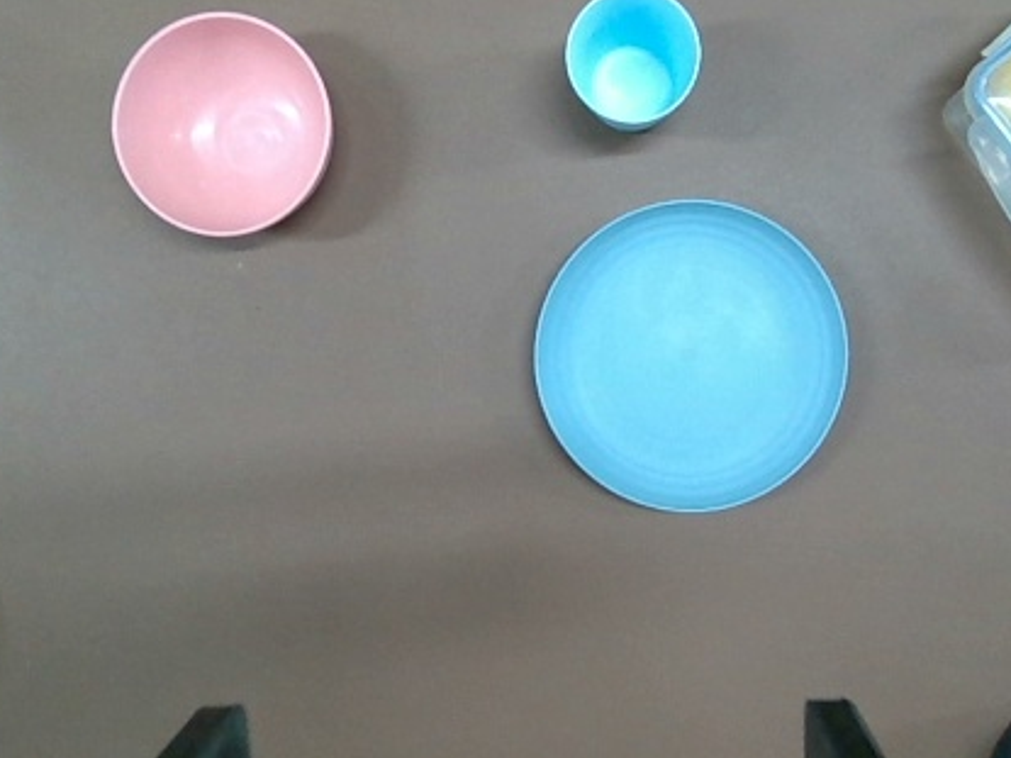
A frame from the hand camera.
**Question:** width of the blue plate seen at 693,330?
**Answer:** 20.4 cm

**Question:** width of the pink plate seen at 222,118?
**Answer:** 13.6 cm

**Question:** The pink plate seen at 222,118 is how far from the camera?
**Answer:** 61.5 cm

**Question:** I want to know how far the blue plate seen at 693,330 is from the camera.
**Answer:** 62.2 cm

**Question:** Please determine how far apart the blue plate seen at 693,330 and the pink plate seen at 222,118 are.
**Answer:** 33.8 cm

